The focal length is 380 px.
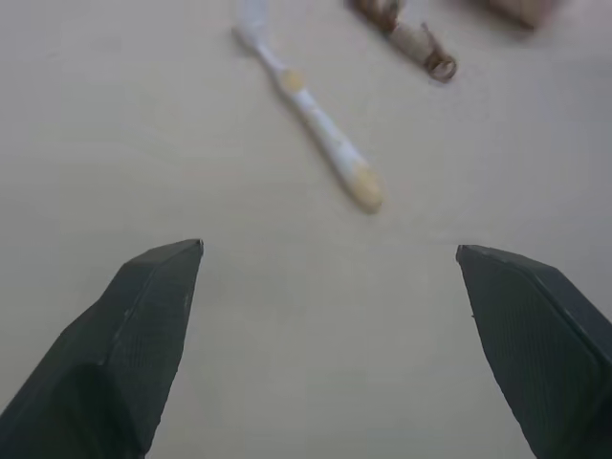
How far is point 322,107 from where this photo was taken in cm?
22.4

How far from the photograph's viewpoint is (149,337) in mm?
68

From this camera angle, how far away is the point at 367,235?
0.611 feet

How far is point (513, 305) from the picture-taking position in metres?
0.076

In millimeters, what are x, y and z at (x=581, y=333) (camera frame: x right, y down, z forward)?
(45, 17, 60)

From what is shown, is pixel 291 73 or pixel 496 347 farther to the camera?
pixel 291 73

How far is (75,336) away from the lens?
0.060 meters

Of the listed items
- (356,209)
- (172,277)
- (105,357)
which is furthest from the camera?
(356,209)

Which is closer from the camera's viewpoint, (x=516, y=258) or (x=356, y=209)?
(x=516, y=258)

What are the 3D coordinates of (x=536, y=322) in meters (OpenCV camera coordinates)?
(0.043, 0.017, 0.069)

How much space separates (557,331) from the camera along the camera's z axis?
6.4 cm

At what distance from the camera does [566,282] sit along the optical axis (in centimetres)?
7.1

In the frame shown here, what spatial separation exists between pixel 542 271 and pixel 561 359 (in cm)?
1.8

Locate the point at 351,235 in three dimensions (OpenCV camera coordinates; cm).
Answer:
(2.2, 0.3, 18.6)

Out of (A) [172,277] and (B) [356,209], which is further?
(B) [356,209]

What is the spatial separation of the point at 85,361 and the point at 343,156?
168mm

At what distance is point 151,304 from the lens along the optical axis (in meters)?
0.070

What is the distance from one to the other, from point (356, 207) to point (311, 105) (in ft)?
0.227

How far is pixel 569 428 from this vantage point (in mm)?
62

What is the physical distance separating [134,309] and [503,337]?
0.241 feet

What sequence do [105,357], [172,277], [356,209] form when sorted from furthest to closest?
[356,209], [172,277], [105,357]
